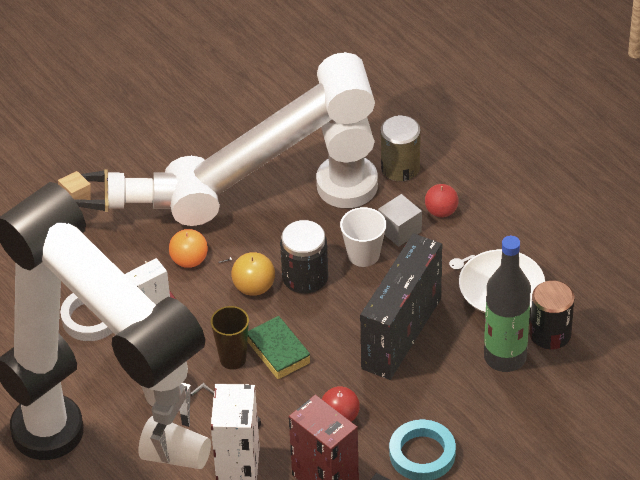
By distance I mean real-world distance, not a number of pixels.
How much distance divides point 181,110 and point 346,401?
0.83m

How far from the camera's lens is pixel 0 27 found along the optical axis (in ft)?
15.59

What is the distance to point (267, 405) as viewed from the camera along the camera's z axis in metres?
4.09

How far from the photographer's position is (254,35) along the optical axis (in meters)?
4.71

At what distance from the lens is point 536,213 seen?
4374 millimetres

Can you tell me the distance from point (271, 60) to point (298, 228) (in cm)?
57.0

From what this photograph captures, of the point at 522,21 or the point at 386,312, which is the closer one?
the point at 386,312

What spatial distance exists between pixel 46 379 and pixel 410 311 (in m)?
0.65

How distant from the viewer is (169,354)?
11.306 feet

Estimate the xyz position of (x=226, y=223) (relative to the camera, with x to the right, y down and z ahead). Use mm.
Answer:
(-175, -31, 4378)

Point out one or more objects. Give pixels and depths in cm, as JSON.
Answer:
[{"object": "cube", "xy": [76, 186], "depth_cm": 427.0}, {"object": "block", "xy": [401, 219], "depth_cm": 429.6}]

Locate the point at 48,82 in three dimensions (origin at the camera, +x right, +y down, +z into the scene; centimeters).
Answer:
(-53.7, -31.2, 464.1)

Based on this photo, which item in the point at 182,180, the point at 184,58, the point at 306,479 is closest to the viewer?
the point at 306,479

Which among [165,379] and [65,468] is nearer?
[165,379]

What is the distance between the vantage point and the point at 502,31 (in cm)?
470.4

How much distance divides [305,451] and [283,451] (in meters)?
0.13

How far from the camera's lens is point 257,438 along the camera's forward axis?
3981 millimetres

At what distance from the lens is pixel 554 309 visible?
4075mm
